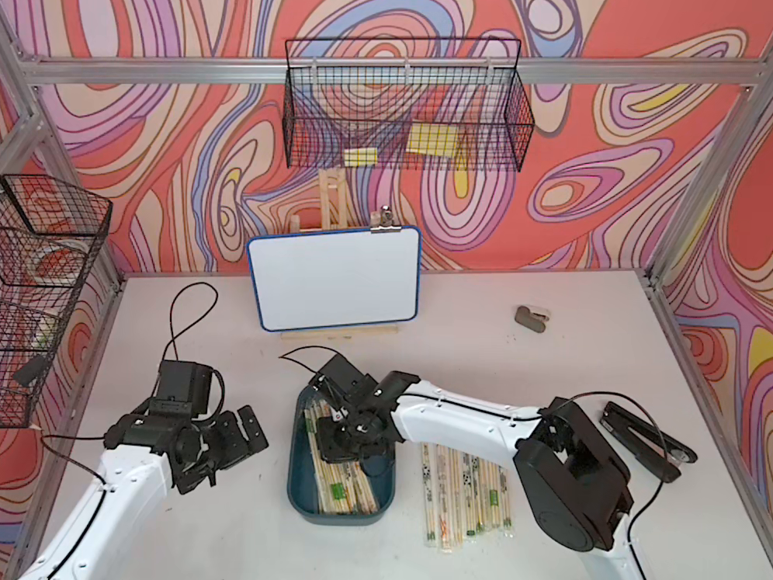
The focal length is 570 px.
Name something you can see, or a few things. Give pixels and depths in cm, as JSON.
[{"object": "blue framed whiteboard", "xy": [309, 290], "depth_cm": 104.6}]
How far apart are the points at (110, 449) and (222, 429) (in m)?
0.211
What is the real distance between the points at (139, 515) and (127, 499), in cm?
2.6
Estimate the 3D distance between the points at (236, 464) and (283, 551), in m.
0.211
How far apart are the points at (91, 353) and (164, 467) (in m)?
0.699
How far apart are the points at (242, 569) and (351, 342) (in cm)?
45.8
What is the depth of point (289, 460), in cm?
88.6
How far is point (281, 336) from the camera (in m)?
1.083
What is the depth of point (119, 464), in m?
0.543
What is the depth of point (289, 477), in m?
0.867
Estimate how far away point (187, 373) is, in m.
0.666
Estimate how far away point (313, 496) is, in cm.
90.1
